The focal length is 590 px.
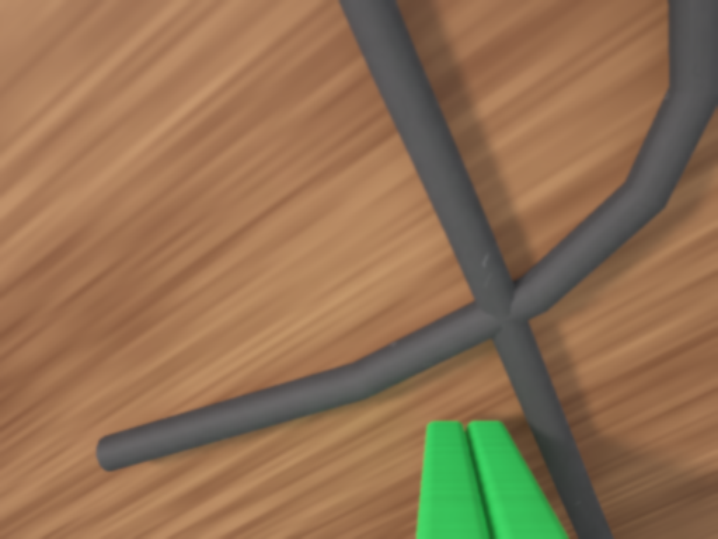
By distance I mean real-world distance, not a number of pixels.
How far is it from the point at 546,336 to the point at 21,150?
0.075 metres

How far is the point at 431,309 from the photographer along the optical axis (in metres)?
0.085

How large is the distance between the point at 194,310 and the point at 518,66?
0.179 feet

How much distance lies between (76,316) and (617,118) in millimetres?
78

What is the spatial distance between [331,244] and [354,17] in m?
0.030

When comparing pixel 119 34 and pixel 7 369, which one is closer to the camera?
pixel 119 34

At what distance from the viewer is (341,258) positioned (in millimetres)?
82

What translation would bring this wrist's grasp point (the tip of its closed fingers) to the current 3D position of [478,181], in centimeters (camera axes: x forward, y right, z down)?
(-1.6, 0.0, -4.0)

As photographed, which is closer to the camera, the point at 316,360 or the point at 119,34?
the point at 119,34

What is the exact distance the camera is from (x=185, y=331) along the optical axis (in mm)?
88

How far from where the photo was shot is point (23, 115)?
7.3cm

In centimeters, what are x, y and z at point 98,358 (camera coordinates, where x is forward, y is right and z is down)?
(9.0, -4.0, 1.4)

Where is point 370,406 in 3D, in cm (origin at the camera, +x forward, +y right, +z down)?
(9.4, 0.2, 2.2)

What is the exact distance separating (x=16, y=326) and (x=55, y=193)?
24 mm

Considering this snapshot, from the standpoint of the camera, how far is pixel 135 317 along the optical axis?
0.087 m

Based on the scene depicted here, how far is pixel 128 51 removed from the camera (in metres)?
0.069

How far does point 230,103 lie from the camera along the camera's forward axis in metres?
0.072

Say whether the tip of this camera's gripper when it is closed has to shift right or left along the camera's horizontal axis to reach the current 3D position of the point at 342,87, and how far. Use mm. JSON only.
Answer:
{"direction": "left", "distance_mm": 18}

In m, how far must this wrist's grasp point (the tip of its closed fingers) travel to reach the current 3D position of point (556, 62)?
0.058

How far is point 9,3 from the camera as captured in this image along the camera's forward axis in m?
0.067

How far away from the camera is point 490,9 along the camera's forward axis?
0.219 feet

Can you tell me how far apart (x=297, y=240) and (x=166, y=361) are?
29mm

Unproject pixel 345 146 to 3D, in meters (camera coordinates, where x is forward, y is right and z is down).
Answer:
(0.074, -0.002, -0.015)
